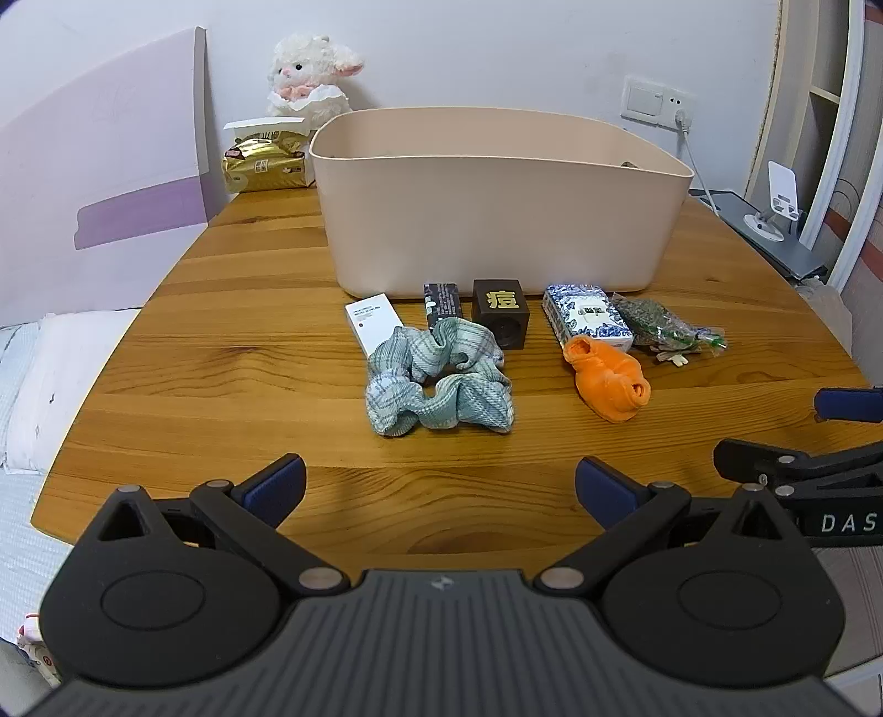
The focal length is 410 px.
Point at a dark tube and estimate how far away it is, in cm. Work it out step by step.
Pixel: (441, 304)
Edges: (425, 306), (459, 301)
Size in the image = sqrt((459 - 425)**2 + (306 - 301)**2) = 34 px
Actual size ~ 2.4 cm
Distance = focal length * actual size / size in the image = 410 * 2.4 / 34 = 28.9 cm
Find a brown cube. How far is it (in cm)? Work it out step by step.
Pixel: (501, 320)
Edges: (472, 314), (529, 314)
Size in the image = 529 - 472 = 57 px
Actual size ~ 3.6 cm
Distance = focal length * actual size / size in the image = 410 * 3.6 / 57 = 25.9 cm
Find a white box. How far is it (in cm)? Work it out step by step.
Pixel: (372, 327)
Edges: (353, 333), (394, 311)
Size in the image = sqrt((394 - 353)**2 + (333 - 311)**2) = 47 px
Actual size ~ 3.1 cm
Distance = focal length * actual size / size in the image = 410 * 3.1 / 47 = 27.0 cm
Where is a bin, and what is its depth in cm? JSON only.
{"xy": [496, 220], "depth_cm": 26.0}
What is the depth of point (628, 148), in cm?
35.2
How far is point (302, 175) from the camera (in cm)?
49.8
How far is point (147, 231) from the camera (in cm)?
62.6
